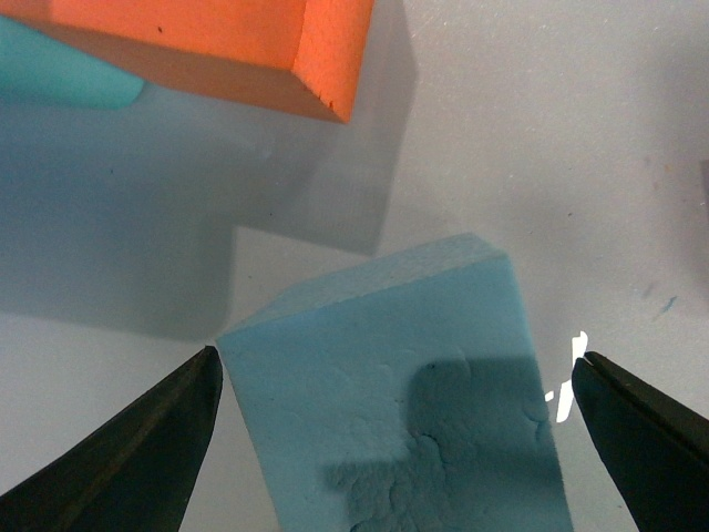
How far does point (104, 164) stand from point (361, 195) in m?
0.09

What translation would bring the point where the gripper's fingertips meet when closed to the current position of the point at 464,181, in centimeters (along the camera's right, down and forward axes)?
(2.7, -5.0, 4.0)

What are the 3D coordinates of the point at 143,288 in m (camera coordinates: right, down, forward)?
(-0.076, 0.006, 0.160)

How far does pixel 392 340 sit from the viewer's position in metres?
0.09

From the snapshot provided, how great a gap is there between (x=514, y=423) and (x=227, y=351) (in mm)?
58

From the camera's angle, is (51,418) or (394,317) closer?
(394,317)

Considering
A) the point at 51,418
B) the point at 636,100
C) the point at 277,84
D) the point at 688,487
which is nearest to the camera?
the point at 688,487

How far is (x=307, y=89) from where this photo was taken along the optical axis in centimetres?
9.3

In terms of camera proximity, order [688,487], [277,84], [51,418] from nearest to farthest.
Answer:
1. [688,487]
2. [277,84]
3. [51,418]

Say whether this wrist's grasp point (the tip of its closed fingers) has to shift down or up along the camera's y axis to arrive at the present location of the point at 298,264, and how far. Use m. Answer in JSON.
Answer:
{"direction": "up", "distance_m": 0.024}

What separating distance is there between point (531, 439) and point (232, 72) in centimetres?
9.6

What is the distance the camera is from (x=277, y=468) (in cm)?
9.1

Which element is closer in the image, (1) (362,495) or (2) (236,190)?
(1) (362,495)

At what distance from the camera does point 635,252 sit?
139 millimetres

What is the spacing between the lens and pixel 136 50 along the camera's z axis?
0.09m

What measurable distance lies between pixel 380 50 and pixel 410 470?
0.12 m

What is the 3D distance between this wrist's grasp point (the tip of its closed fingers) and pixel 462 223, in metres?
0.06

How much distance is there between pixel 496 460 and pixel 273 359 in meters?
0.05

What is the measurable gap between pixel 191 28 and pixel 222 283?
91 millimetres

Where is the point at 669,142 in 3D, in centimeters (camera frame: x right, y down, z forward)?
(9.6, -3.9, 13.3)

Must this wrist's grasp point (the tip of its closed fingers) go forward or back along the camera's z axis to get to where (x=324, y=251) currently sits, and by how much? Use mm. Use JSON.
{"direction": "forward", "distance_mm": 48}

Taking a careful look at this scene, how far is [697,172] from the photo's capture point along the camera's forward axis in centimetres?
13.3

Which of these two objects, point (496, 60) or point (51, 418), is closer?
point (496, 60)

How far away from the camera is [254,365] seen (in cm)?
8.8

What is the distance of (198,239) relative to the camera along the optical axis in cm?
15.5

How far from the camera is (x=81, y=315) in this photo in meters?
0.16

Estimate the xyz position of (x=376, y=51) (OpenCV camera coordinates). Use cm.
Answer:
(0.7, -6.9, 13.9)
